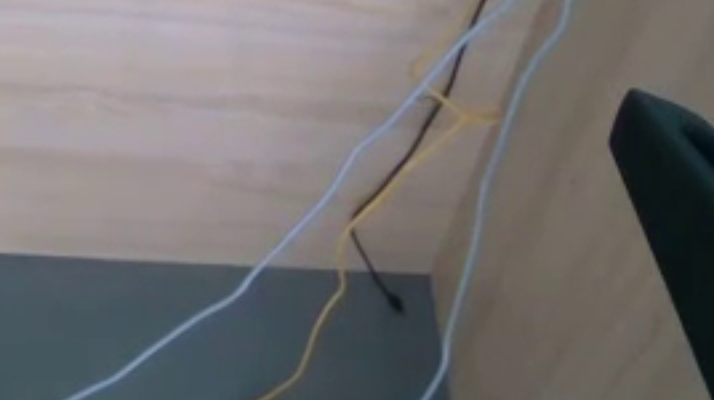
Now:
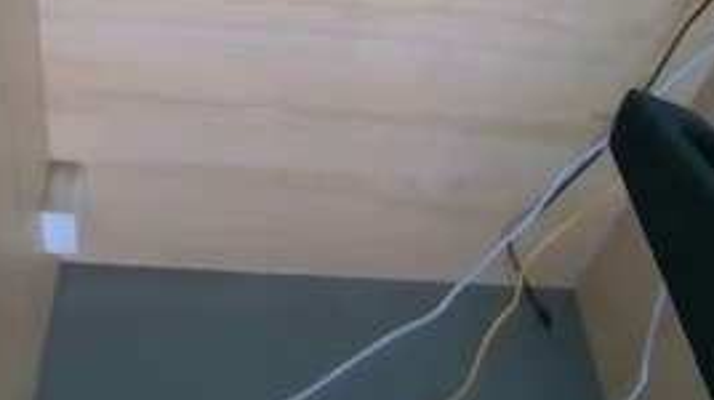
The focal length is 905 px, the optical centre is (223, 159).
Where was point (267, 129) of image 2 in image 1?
[89, 112]
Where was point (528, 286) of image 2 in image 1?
[374, 272]
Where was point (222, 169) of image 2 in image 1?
[53, 153]
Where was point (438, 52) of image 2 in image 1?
[241, 33]
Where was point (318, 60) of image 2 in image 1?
[123, 41]
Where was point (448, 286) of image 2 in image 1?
[302, 273]
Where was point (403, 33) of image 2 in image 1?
[202, 14]
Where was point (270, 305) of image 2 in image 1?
[118, 290]
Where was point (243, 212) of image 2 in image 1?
[84, 196]
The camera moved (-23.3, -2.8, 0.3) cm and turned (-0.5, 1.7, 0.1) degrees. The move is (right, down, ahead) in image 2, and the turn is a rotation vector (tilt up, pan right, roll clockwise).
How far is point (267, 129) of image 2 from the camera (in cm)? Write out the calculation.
Same point in image 1: (89, 112)
Lens distortion: small
Corrected for the turn = (89, 112) rotated by (0.5, -1.7, -0.1) degrees = (61, 104)
Disparity in x = 61 - 267 = -206 px
Pixels from centre = 61 - 223 = -162 px
Depth = (focal length * move right - pixels from centre * move ahead) / disparity = (905 * (-23.3) - (-162) * 0.3) / (-206) = (-21086.5 - (-48.6)) / (-206) = -21037.9 / (-206) = 102.1 cm
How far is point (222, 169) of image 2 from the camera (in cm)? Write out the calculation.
Same point in image 1: (53, 153)
Lens distortion: small
Corrected for the turn = (53, 153) rotated by (0.5, -1.7, -0.1) degrees = (25, 145)
Disparity in x = 25 - 222 = -197 px
Pixels from centre = 25 - 223 = -198 px
Depth = (focal length * move right - pixels from centre * move ahead) / disparity = (905 * (-23.3) - (-198) * 0.3) / (-197) = (-21086.5 - (-59.4)) / (-197) = -21027.1 / (-197) = 106.7 cm
